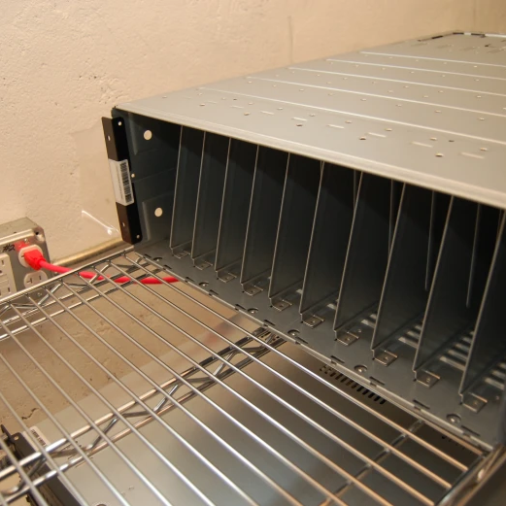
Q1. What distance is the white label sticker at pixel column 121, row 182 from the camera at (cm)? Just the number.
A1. 99.5

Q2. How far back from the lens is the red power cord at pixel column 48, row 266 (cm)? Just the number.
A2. 108.6

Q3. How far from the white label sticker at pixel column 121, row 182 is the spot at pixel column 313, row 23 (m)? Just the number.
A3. 0.567

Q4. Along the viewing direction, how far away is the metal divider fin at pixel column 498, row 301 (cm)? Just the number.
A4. 78.9

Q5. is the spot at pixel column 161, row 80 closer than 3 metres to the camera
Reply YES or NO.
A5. YES

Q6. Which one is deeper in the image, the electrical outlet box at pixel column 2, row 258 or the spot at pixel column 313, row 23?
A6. spot at pixel column 313, row 23

